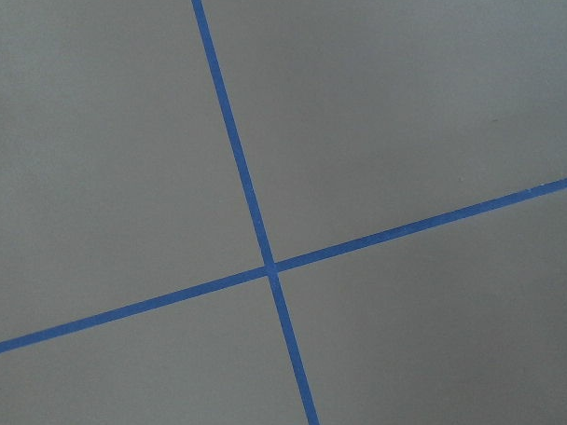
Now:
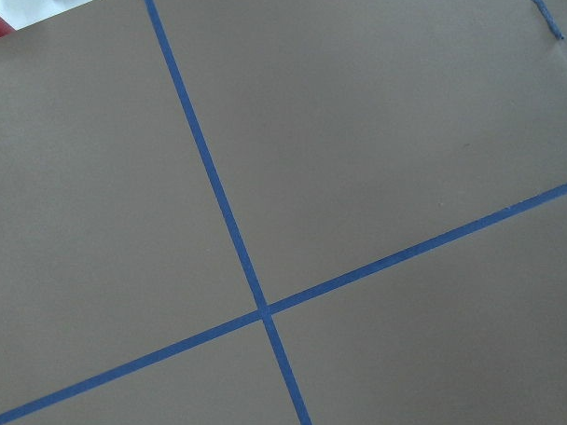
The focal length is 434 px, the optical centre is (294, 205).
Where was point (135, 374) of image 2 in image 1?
[136, 317]
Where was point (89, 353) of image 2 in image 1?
[92, 292]
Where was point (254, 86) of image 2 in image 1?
[281, 36]
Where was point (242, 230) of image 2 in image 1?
[256, 185]
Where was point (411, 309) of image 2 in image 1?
[418, 281]
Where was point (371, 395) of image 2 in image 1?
[369, 360]
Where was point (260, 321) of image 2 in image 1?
[266, 277]
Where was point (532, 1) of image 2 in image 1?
out of view
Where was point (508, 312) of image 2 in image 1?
[515, 294]
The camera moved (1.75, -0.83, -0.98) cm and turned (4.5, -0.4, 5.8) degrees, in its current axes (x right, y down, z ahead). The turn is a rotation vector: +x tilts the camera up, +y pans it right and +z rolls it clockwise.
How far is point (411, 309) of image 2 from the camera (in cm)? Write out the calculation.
Same point in image 1: (418, 281)
Lens distortion: small
Corrected for the turn = (418, 281) rotated by (-4.5, 0.4, -5.8) degrees = (432, 303)
Shift in x = 432 - 411 = 21 px
Pixels from centre = 432 - 294 = 138 px
Depth = (focal length * move right - pixels from centre * move ahead) / shift = (434 * 1.75 - 138 * (-0.98)) / 21 = (759.5 - (-135.24)) / 21 = 894.74 / 21 = 42.6 cm
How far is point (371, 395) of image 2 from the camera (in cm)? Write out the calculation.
Same point in image 1: (369, 360)
Lens distortion: small
Corrected for the turn = (369, 360) rotated by (-4.5, 0.4, -5.8) degrees = (392, 391)
Shift in x = 392 - 371 = 21 px
Pixels from centre = 392 - 294 = 98 px
Depth = (focal length * move right - pixels from centre * move ahead) / shift = (434 * 1.75 - 98 * (-0.98)) / 21 = (759.5 - (-96.04)) / 21 = 855.54 / 21 = 40.7 cm
